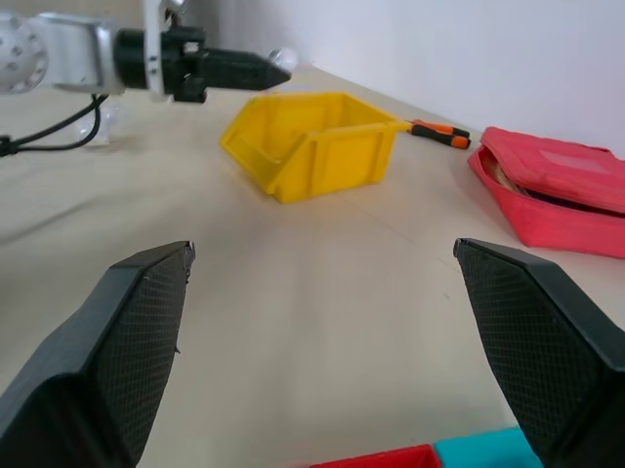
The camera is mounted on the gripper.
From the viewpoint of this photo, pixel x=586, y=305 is 6.4 centimetres away.
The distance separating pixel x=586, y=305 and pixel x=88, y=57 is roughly 34.6 centimetres.
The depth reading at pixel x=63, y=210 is 34.4 centimetres.
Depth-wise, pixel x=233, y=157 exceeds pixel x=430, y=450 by 27.7 centimetres.
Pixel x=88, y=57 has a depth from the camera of 29.2 centimetres.
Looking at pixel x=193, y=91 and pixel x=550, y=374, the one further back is pixel x=193, y=91.
